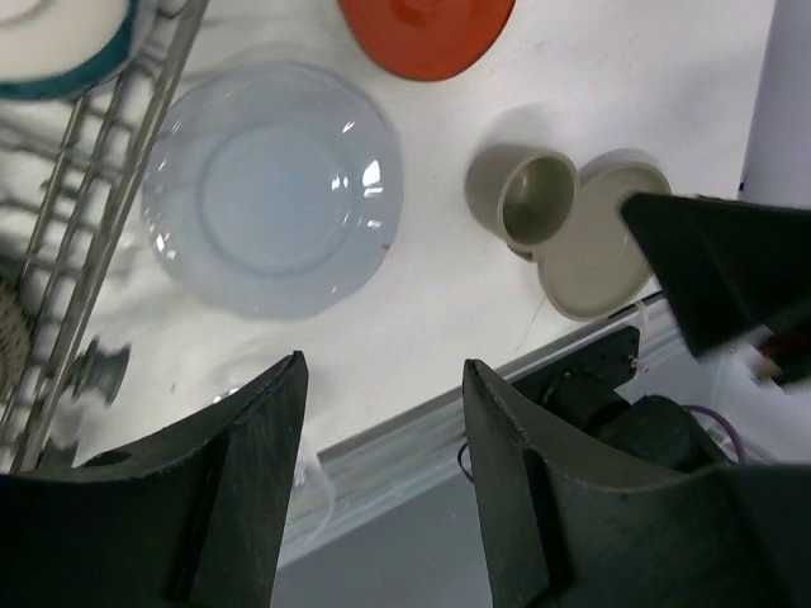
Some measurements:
### My fingers vs the dish rack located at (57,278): how far apart, left to right? (Unit: millimetres)
181 to the left

### Is the fingertip distance to the beige cup shorter than 390 millimetres?
Yes.

### State whether the pale blue plate located at (274,176) appears left or right of the gripper.
left

